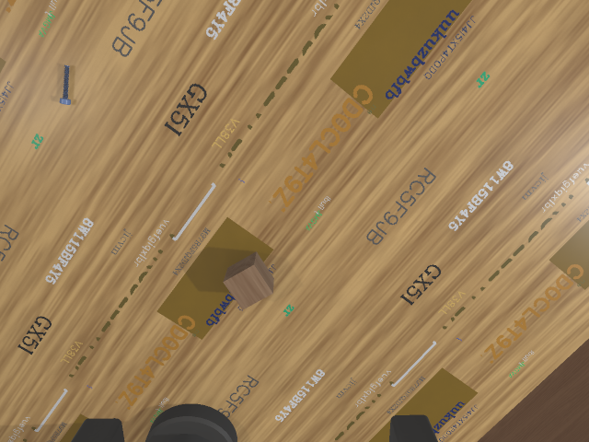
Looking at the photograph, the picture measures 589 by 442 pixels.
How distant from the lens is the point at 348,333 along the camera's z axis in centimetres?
39.0

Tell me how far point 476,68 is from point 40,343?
45.1cm

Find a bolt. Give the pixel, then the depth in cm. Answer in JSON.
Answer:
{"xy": [65, 87], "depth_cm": 31.7}

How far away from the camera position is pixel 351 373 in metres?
0.403

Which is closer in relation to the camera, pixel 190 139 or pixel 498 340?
pixel 190 139

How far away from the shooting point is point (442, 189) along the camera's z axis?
35.2cm

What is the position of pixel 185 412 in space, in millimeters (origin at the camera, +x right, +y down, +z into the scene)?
(-105, 184, 398)

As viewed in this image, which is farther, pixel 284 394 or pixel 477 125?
pixel 284 394

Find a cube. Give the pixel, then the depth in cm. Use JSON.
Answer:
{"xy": [248, 281], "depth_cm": 34.0}

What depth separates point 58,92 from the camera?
32.3cm

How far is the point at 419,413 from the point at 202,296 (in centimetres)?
24.9

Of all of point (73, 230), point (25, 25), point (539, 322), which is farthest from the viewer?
point (539, 322)

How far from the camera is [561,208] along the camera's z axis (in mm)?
360

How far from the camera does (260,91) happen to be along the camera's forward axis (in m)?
0.326

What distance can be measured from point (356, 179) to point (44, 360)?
0.337 m

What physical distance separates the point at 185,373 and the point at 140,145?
0.219 m

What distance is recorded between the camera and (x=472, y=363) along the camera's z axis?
15.87 inches

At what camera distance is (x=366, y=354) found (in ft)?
1.305

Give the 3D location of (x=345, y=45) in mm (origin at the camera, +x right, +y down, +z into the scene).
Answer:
(39, -135, 318)
